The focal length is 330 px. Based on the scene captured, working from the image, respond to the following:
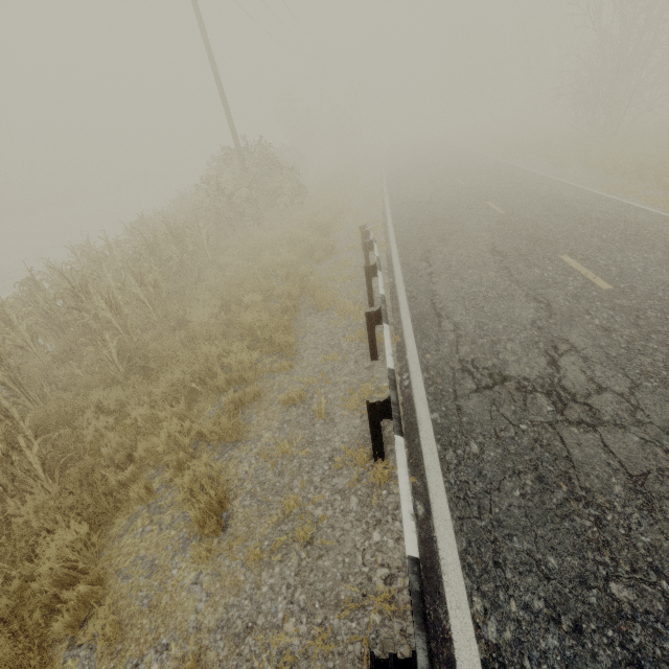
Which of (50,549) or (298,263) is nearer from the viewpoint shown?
(50,549)

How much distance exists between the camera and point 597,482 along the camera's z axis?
10.6 feet

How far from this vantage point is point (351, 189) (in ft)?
67.1

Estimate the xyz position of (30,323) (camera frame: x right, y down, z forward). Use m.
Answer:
(-6.50, -0.23, 7.16)

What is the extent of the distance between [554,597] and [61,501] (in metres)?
5.13

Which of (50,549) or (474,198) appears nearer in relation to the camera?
(50,549)

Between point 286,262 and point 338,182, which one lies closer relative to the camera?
point 286,262

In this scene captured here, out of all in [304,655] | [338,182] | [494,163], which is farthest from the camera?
[338,182]

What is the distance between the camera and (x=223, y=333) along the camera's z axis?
24.9ft

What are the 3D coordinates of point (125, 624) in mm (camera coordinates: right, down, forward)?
(-1910, 2657, 3064)

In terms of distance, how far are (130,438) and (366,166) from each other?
30.9m

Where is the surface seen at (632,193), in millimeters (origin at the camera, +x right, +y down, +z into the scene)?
(9967, -4696, 11172)

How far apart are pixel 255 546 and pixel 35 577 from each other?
2.45 meters

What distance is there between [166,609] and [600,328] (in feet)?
21.5

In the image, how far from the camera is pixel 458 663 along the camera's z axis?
241 centimetres

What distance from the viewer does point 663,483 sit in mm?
3117

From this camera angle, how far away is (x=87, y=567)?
138 inches

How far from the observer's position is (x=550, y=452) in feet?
11.8

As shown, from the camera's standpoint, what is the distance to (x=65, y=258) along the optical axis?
18.5 metres

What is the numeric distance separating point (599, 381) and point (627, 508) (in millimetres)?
1772

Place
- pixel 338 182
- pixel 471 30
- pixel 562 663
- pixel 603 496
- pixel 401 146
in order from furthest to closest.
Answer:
pixel 471 30, pixel 401 146, pixel 338 182, pixel 603 496, pixel 562 663

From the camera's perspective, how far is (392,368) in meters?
3.97
